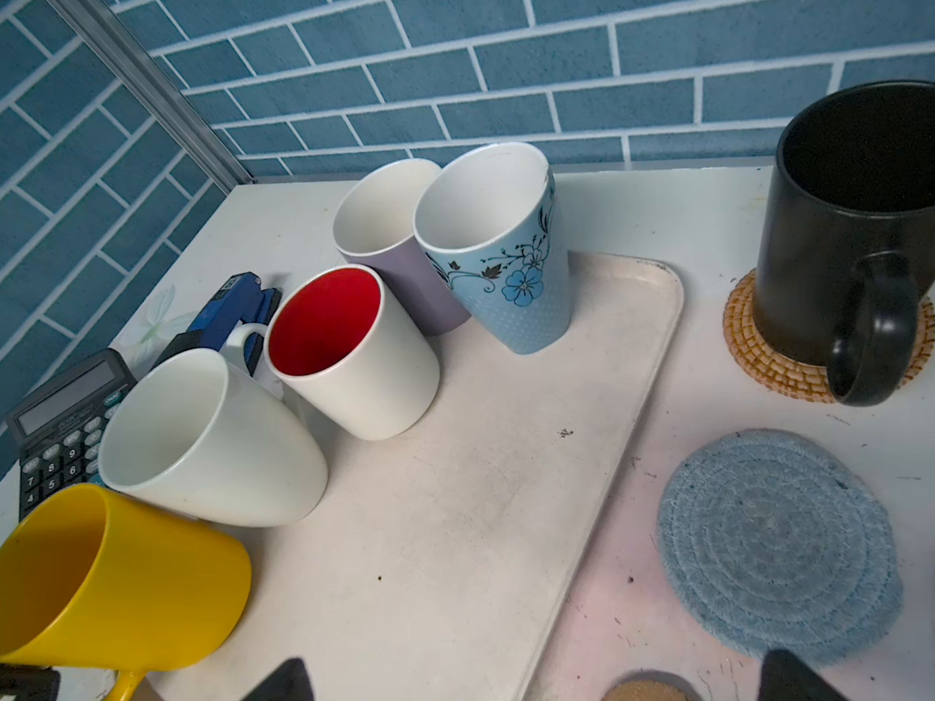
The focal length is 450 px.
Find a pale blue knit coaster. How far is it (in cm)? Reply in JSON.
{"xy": [776, 545], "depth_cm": 22.1}
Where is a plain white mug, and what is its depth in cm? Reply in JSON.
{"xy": [206, 447], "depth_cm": 23.1}
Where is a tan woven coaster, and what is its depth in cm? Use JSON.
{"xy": [790, 377], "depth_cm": 25.9}
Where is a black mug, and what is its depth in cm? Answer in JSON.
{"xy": [892, 156], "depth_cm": 21.9}
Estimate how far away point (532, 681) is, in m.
0.230
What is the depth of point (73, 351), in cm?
53.4
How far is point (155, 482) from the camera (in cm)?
22.6
